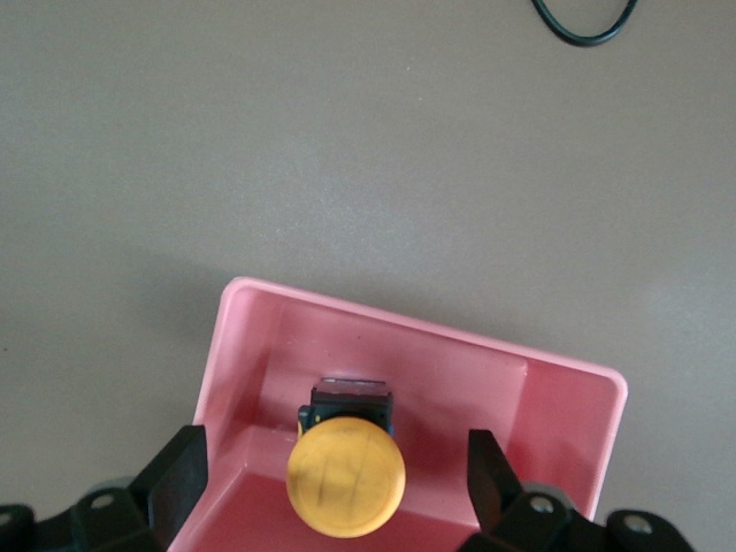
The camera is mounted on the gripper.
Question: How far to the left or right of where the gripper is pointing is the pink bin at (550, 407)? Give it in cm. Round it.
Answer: 9cm to the right.

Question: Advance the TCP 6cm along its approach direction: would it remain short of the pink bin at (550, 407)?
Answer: No.

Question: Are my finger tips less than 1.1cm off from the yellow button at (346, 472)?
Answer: No.

